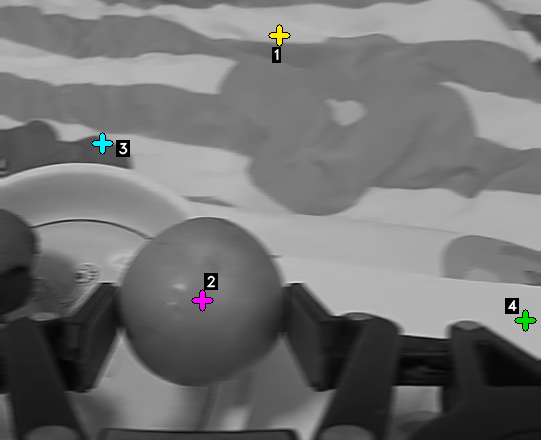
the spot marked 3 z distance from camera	54.2 centimetres
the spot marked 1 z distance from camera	59.4 centimetres
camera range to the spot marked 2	12.2 centimetres
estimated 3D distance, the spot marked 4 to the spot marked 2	17.6 centimetres
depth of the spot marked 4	21.9 centimetres
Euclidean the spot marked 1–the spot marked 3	25.5 centimetres
